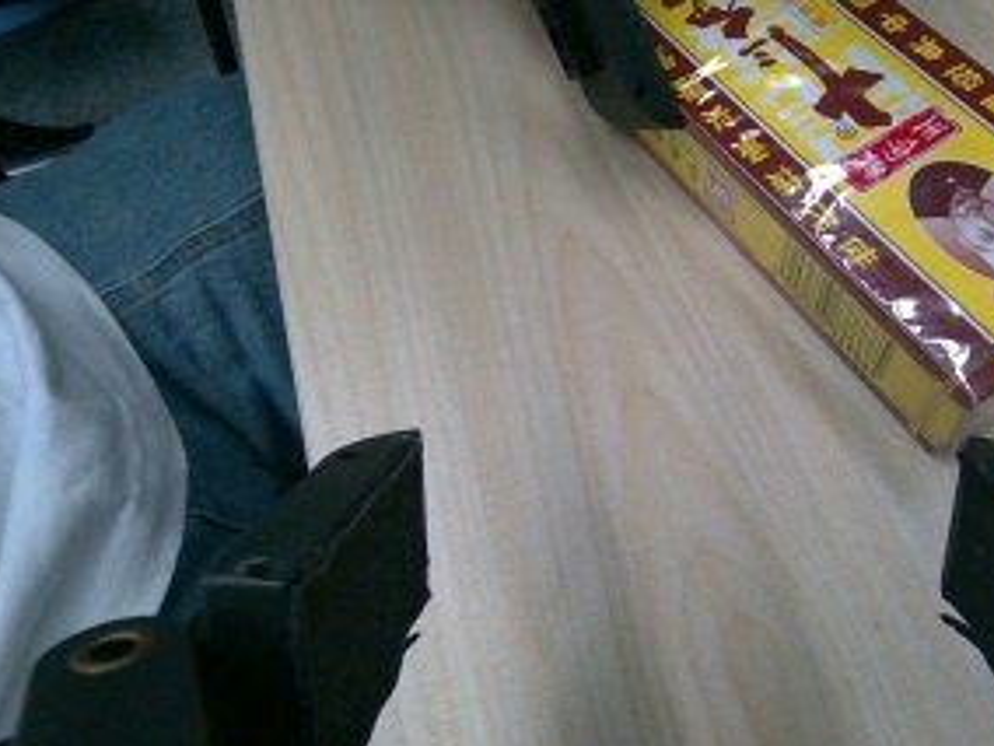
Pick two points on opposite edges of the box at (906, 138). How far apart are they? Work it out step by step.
Actual span ≈ 6.2 cm
Opposite edges: (765, 269), (983, 67)
Span in pixels = √((983 − 765)² + (269 − 67)²) = 297 px
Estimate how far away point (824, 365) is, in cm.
16.0
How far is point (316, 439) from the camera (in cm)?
16.3
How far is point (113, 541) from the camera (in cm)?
23.1
